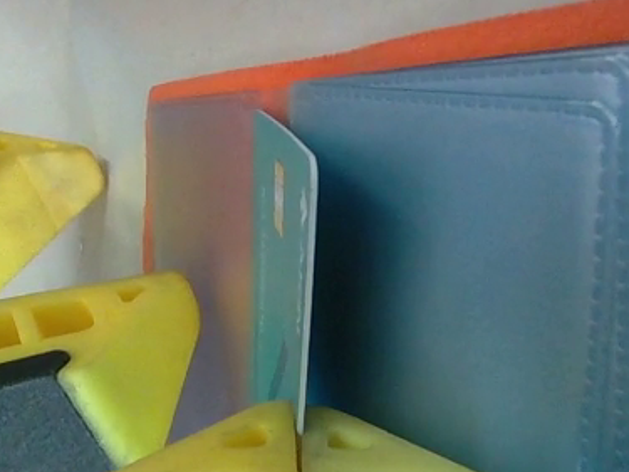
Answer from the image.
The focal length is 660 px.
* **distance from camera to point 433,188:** 9.0 cm
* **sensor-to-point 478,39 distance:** 8.8 cm
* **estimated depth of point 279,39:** 12.4 cm
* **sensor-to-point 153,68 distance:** 16.8 cm
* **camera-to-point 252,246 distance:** 13.2 cm
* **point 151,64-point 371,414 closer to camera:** point 371,414
